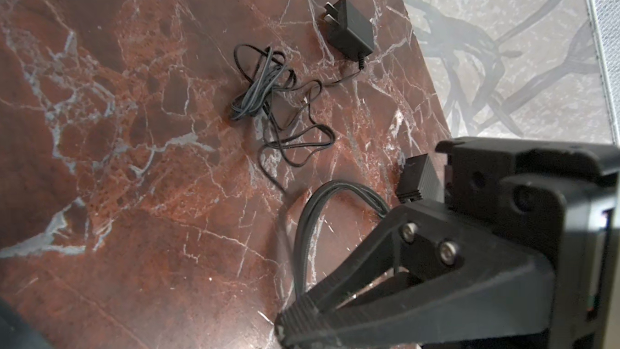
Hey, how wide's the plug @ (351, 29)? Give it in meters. 0.044 meters
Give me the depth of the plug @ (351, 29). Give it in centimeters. 30.2 centimeters
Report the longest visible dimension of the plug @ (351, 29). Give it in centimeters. 6.3 centimeters
